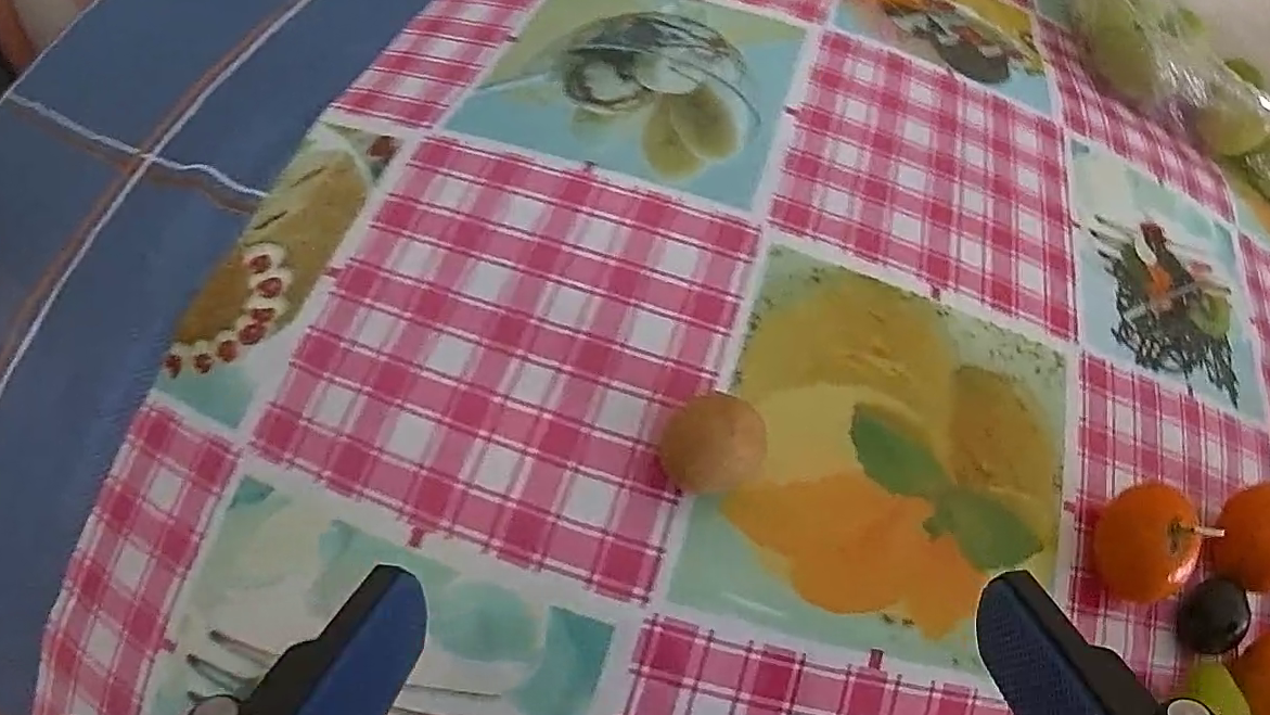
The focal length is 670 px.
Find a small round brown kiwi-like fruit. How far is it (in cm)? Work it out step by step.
Location: (712, 442)
Edges: (659, 442), (766, 442)
Span in the image = 766 − 659 = 107 px
Actual span ≈ 2.6 cm
Distance = focal length × actual span ÷ span in the image = 670 × 2.6 ÷ 107 = 16.3 cm
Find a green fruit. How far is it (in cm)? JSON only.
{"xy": [1211, 681], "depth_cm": 14.1}
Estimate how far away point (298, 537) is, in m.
0.15
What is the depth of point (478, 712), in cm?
14.0
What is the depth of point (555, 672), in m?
0.15
